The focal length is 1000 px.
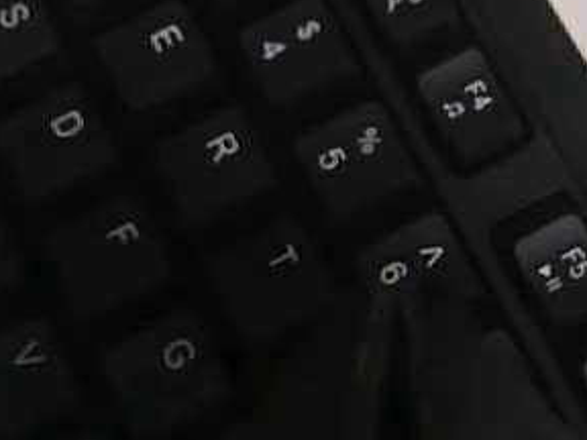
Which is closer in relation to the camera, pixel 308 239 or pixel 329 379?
pixel 329 379

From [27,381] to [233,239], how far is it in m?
0.035

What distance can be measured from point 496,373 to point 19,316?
8.2 cm

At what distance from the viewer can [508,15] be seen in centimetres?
15.1

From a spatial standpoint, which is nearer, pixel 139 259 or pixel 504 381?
pixel 504 381

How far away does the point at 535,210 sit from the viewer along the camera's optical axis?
0.481 ft

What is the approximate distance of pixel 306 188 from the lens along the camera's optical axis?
5.88 inches

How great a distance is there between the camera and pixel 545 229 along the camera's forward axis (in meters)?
0.144

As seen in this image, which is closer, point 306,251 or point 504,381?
point 504,381

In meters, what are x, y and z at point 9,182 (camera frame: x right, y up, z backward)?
(-0.042, 0.006, -0.154)

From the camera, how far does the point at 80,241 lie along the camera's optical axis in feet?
0.495

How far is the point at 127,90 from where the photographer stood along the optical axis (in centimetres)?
15.2

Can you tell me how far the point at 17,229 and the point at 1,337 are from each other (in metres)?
0.015

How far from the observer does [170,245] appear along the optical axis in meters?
0.151

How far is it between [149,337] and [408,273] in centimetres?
3.8

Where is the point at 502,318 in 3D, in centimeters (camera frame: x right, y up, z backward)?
(3.0, -1.4, -14.5)

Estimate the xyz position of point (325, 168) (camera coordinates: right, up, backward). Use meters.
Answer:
(0.005, 0.008, -0.149)

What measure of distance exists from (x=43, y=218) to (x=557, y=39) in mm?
82

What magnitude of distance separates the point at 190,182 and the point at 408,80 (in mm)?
36

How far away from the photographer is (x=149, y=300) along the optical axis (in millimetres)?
150

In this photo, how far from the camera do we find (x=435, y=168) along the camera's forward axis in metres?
0.149
